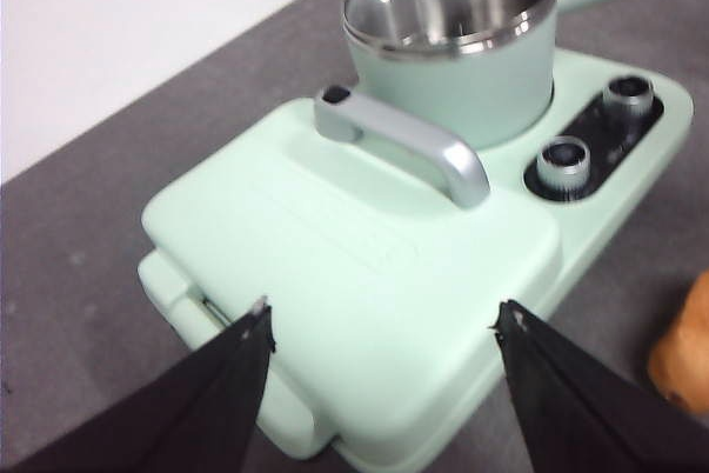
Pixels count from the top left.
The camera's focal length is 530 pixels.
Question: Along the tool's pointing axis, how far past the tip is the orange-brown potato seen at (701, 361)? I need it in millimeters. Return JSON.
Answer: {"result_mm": 116}

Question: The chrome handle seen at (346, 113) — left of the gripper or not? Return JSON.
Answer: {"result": true}

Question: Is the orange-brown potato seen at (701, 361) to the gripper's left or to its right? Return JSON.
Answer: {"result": "right"}

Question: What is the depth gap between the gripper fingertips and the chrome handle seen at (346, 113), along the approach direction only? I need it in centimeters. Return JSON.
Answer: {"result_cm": 23.9}

